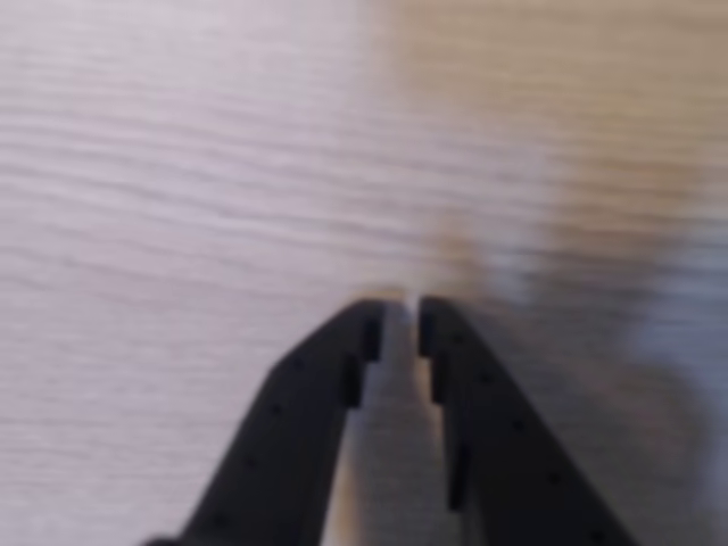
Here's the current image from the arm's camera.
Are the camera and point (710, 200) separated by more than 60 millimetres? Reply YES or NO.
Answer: YES
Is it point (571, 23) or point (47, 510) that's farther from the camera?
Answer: Point (47, 510)
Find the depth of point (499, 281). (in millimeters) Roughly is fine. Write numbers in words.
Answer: One hundred thirteen millimetres
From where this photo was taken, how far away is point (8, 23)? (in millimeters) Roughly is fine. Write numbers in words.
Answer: One hundred six millimetres
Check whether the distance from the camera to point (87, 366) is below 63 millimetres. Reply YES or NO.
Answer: NO
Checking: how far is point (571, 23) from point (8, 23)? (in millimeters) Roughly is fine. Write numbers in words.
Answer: One hundred fifty-five millimetres
